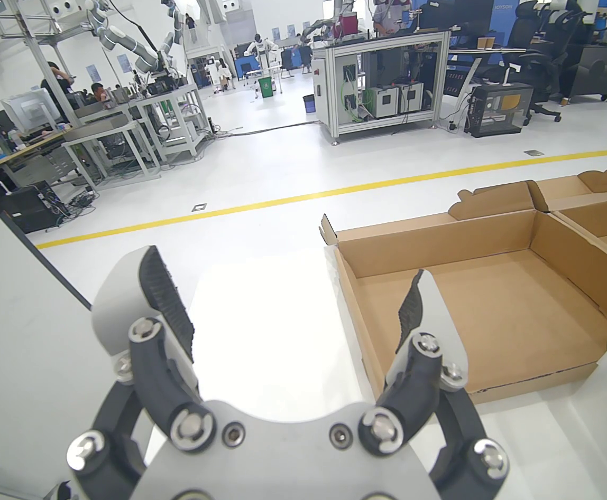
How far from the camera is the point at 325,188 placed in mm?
2167

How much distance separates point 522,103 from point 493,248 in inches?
124.10

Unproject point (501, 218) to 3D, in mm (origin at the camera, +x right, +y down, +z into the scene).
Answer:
(296, -48, 385)

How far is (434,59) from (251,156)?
222.2cm

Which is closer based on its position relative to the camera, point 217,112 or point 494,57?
point 494,57

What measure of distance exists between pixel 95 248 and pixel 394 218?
2.364 meters

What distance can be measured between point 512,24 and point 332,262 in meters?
4.914

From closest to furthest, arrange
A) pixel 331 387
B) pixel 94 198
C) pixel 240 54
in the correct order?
pixel 331 387 < pixel 94 198 < pixel 240 54

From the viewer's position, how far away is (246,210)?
6.768 feet

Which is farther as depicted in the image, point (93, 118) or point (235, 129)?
point (235, 129)

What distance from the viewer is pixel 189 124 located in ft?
10.886

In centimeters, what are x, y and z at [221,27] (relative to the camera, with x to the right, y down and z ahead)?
(-182.5, -497.7, 545.8)

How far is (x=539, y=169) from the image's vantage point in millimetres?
1963

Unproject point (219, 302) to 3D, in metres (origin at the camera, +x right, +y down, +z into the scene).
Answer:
(-0.140, 0.088, 0.410)

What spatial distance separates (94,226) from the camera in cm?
230.2

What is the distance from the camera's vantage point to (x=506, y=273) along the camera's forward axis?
37.4cm

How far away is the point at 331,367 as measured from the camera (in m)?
0.310

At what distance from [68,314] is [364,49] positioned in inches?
122.63

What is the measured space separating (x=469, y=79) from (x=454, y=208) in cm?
286.8

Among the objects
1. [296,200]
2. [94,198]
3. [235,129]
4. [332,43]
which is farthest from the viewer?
[235,129]

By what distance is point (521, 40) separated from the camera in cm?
301.3

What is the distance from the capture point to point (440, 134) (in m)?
2.709

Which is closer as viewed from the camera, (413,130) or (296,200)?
(296,200)
